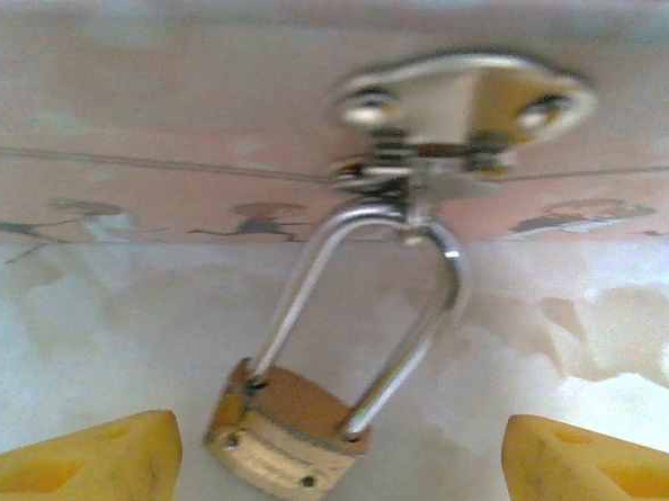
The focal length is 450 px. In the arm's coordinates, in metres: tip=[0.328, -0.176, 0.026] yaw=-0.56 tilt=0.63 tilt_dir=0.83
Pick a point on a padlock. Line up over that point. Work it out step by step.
Padlock: pixel (284, 439)
Going straight down, the gripper lands at: (342, 435)
Offset right in the image ≈ -0.012 m
Offset up in the image ≈ 0.001 m
Image right, in the arm's axes = (cos(yaw), sin(yaw)) = (cos(-0.56), sin(-0.56)) = (0.847, -0.531)
Image up, in the arm's axes = (-sin(yaw), cos(yaw)) = (0.531, 0.847)
Move = offset right * image right + offset up * image up = -0.012 * (0.847, -0.531) + 0.001 * (0.531, 0.847) = (-0.010, 0.007) m
New position = tip + move = (0.328, -0.176) + (-0.010, 0.007) = (0.318, -0.169) m
Distance to move = sqrt((-0.010)^2 + 0.007^2) = 0.012 m
Already lined up (within 0.02 m)? 0.012 < 0.02, so yes
